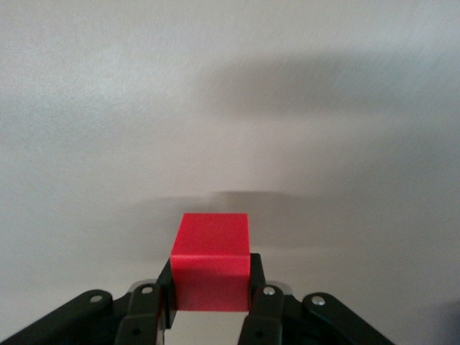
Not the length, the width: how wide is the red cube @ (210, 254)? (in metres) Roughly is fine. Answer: 0.04 m
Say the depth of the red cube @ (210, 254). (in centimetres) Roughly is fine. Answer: 12 cm
